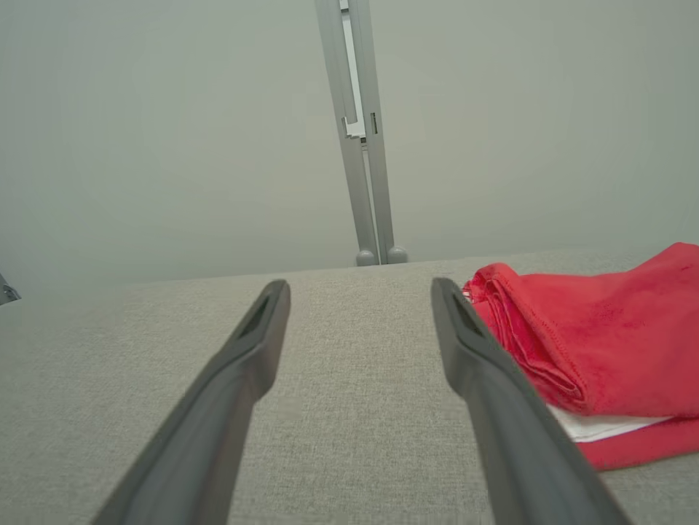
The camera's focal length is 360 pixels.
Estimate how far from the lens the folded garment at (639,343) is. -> 22 cm
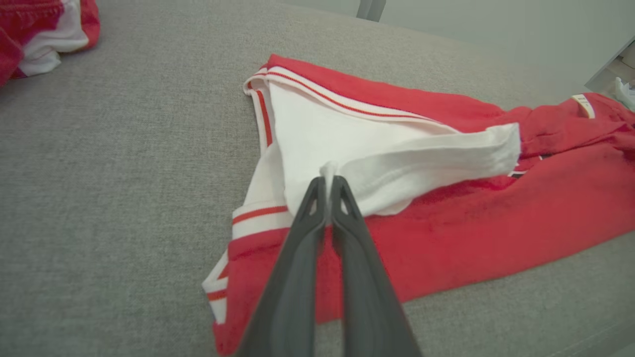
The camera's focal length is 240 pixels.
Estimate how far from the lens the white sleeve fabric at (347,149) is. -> 15 cm
